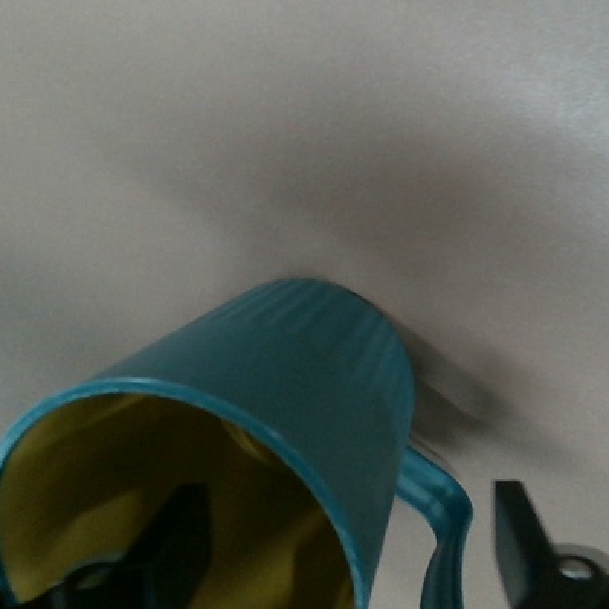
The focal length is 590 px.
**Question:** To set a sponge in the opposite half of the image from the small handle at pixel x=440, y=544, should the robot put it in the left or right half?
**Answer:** left

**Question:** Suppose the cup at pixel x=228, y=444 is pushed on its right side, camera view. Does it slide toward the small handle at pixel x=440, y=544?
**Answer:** no

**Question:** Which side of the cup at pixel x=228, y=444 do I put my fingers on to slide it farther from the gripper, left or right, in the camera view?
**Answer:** right

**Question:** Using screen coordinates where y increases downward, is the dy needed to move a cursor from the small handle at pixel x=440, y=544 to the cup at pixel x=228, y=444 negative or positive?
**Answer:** negative

